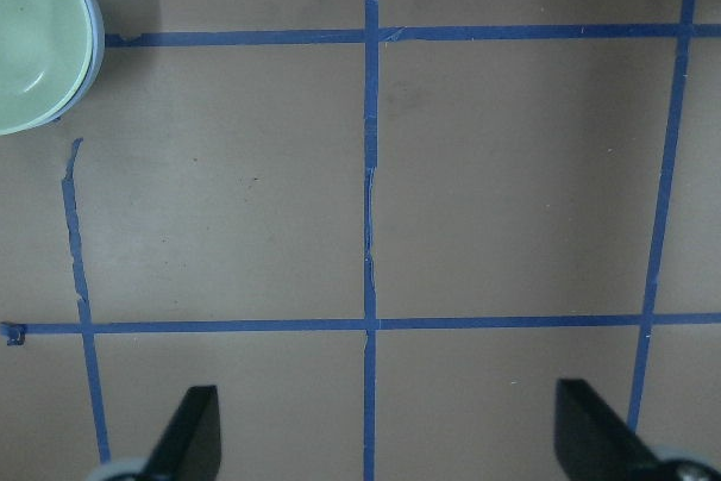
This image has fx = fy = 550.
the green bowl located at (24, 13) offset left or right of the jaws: Left 24.8 centimeters.
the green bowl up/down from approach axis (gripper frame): Up 16.4 centimeters.
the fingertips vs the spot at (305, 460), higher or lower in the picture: Higher.
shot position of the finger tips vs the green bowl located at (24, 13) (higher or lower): Lower.
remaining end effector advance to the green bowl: 26.7 centimeters.
